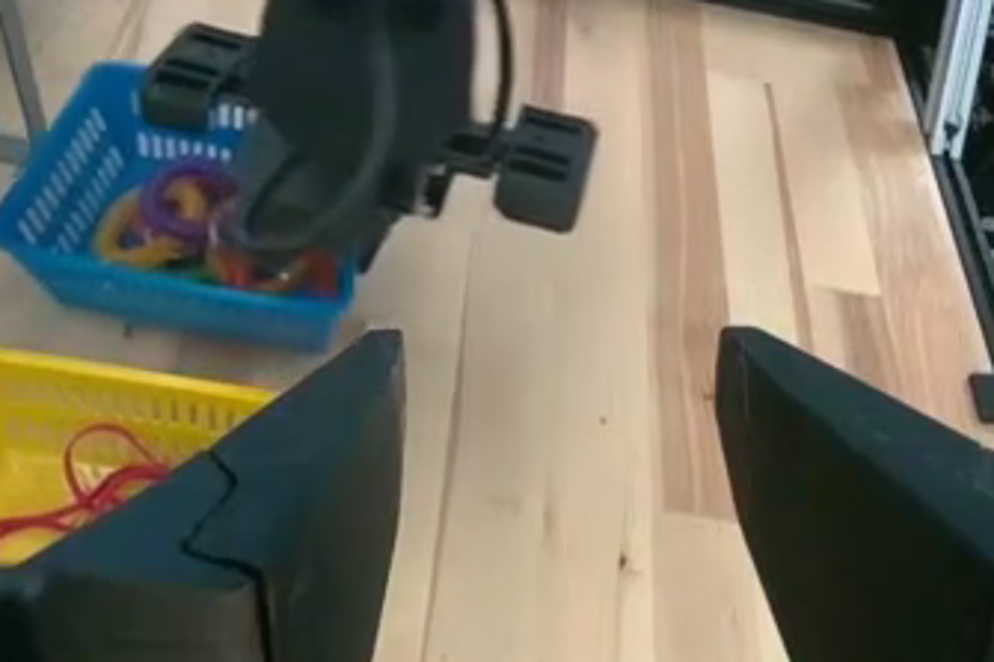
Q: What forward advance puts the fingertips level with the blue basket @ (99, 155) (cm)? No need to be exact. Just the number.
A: 32
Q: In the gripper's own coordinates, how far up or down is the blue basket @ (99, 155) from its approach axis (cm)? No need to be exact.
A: down by 7
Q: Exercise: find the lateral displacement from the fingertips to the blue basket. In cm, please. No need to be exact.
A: left by 19
